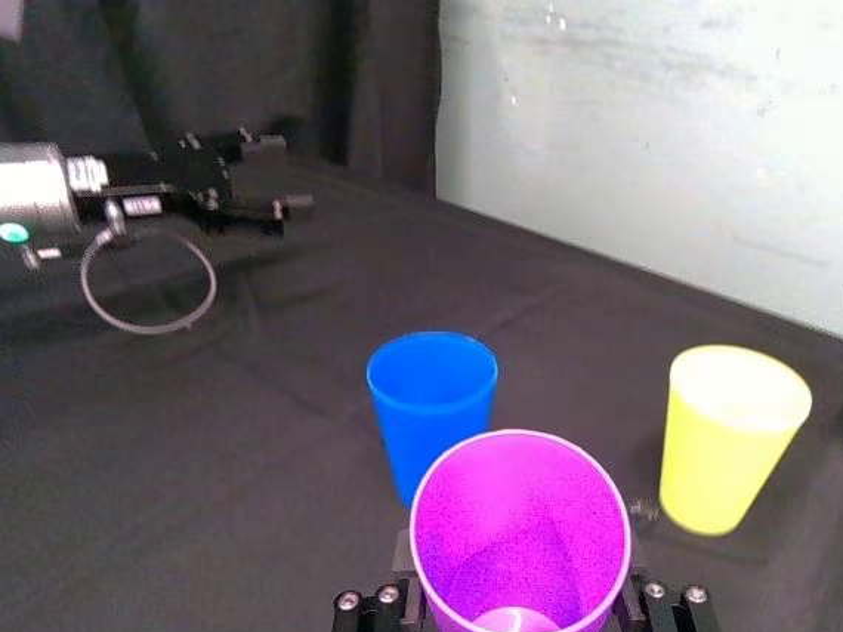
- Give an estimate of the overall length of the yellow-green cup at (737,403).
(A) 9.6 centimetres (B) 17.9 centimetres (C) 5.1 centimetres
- (A) 9.6 centimetres
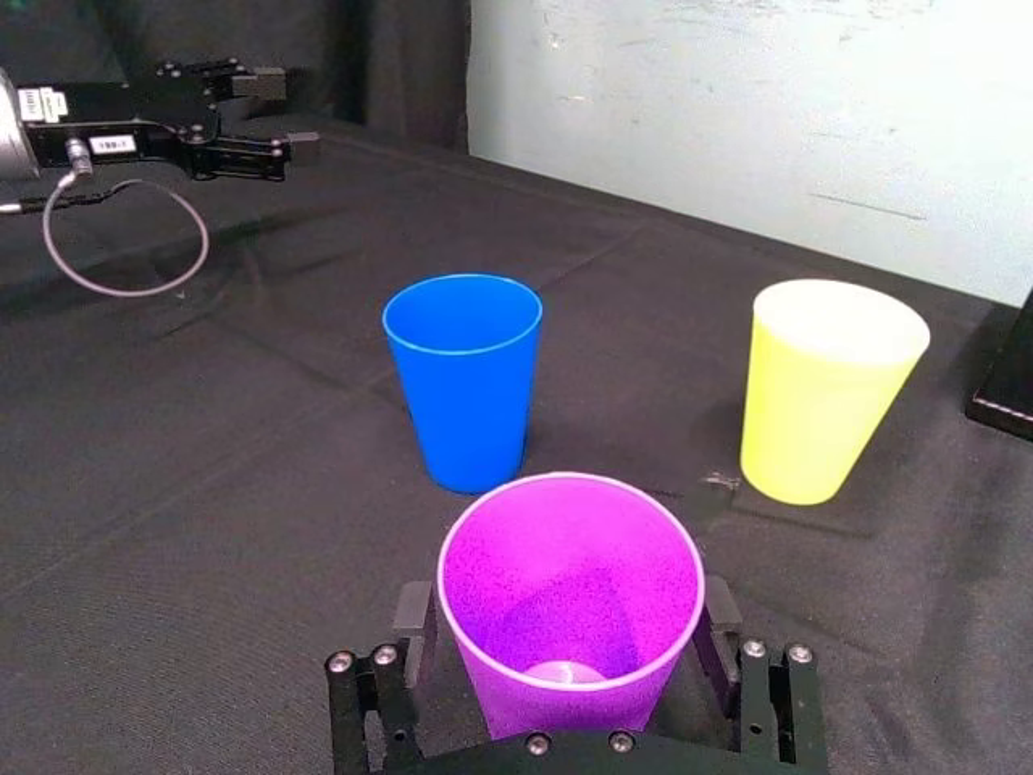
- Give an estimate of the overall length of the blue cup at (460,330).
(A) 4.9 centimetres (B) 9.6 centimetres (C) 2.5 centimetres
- (B) 9.6 centimetres
